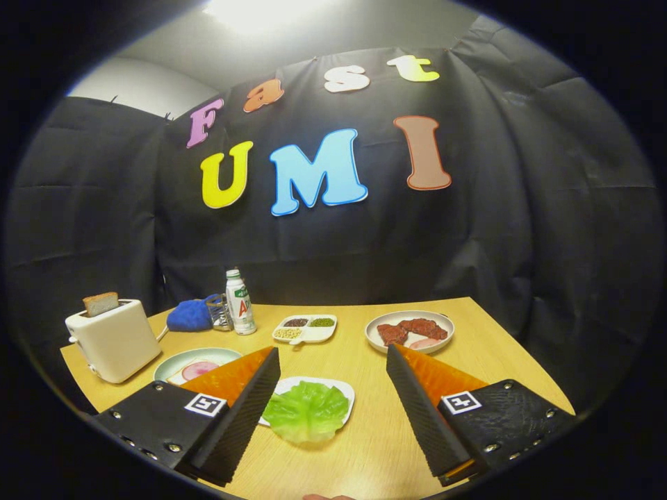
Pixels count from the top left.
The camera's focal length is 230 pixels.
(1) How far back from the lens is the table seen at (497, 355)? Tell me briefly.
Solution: The table seen at (497, 355) sits 30.4 cm from the camera.
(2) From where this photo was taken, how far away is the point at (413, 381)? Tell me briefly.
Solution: The estimated depth of the point at (413, 381) from the camera is 9.0 cm.
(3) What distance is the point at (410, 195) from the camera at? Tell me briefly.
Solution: The distance from the camera to the point at (410, 195) is 65.7 cm.
